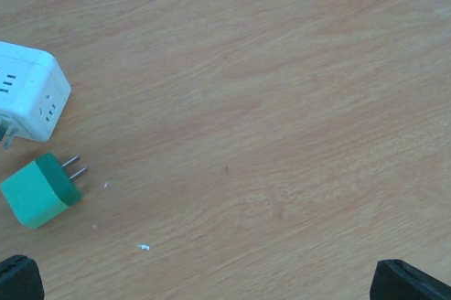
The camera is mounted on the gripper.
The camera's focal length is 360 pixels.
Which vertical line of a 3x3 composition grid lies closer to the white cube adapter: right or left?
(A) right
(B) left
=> B
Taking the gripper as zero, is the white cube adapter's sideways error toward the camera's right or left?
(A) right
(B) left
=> B
